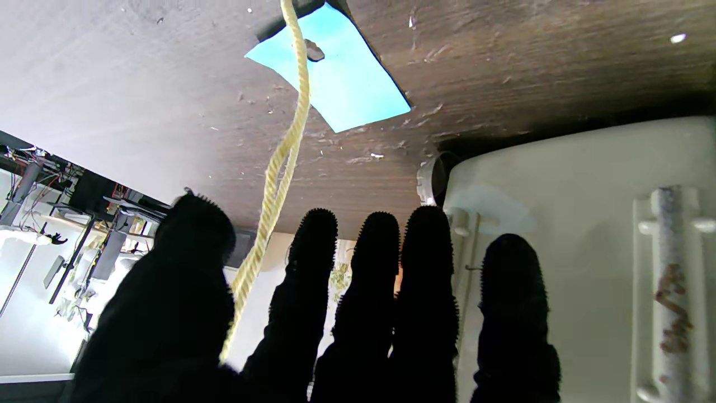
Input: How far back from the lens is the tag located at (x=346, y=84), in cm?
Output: 23.5 cm
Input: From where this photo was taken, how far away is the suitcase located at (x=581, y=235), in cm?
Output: 17.9 cm
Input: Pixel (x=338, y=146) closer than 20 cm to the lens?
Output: no
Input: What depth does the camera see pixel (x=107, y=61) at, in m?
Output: 0.293 m
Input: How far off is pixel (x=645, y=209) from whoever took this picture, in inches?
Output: 6.2 in
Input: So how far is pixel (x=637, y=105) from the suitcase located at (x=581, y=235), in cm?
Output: 8.9 cm
